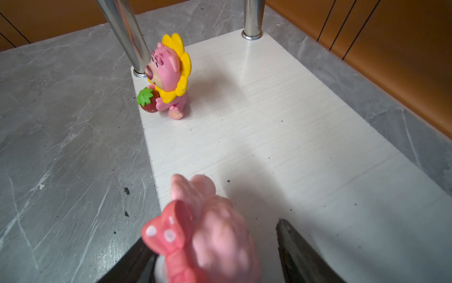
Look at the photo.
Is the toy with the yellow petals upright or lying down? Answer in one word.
Upright

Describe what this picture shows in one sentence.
A dark gripper is at the bottom of the view by a pink figure with a bow, and a pink toy with yellow petals around its head stands farther back on a white surface, with grey marble-look surfaces around it.

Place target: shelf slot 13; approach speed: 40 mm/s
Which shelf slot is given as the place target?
Shelf slot 13

Are my finger tips less than 3 inches off from the pink bow figurine at (215,228)? Yes or no?
Yes.

